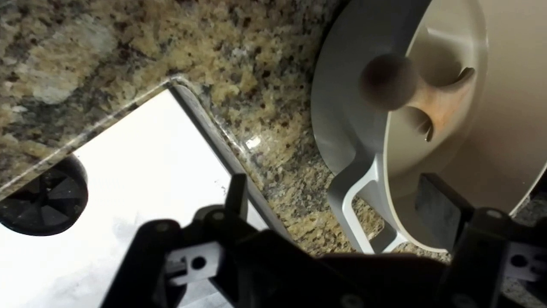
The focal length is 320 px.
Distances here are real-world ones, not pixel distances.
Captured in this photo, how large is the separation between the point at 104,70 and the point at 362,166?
7.13 inches

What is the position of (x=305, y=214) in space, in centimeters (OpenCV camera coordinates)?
(3.4, 6.3, 33.0)

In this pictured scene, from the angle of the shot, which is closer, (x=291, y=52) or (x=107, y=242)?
(x=291, y=52)

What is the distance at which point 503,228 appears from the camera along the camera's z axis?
107mm

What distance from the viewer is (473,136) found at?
1.191 feet

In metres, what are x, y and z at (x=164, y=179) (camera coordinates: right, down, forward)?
(-0.142, 0.033, 0.410)

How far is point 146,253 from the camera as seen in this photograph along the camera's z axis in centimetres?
9.4

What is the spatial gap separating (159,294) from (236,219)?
3.9cm

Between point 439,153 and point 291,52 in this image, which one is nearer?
point 291,52

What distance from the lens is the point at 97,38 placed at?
0.661ft

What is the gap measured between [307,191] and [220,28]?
17.3 centimetres

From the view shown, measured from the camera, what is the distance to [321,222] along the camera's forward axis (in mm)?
344

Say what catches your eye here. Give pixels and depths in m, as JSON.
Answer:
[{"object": "pot wall", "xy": [338, 98], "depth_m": 0.235}, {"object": "sink", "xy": [161, 150], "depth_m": 0.397}]

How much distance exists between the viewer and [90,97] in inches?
8.23

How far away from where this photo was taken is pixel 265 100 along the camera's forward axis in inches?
10.57

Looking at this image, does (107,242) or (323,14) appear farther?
(107,242)

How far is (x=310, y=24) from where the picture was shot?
26.7 centimetres

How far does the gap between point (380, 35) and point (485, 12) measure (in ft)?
0.63
